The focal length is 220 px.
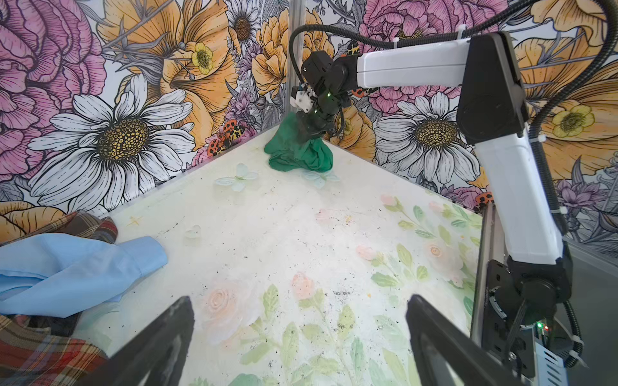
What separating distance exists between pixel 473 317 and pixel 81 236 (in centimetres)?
75.7

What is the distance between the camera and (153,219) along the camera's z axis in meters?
0.490

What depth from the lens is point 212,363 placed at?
32.2 cm

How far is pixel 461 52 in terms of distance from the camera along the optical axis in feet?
0.967

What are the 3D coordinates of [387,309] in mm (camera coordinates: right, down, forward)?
(157, 212, 400)

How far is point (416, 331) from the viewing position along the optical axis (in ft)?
0.286

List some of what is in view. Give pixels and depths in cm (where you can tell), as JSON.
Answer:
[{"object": "light blue cloth", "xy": [73, 264], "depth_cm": 33.5}, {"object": "plaid shirt", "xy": [36, 351]}]

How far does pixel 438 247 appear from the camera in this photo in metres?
0.506

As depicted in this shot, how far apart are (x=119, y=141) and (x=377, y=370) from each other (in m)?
0.642

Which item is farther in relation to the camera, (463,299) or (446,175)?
(446,175)

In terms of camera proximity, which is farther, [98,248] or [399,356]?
[98,248]

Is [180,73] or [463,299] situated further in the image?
[180,73]

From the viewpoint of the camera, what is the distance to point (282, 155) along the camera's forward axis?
650 millimetres

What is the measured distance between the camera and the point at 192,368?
317 millimetres

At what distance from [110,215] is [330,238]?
0.513 meters

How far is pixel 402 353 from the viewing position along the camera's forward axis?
35.4 cm

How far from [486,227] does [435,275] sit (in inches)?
9.46

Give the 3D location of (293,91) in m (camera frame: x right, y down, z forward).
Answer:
(-0.024, -0.249, 0.608)
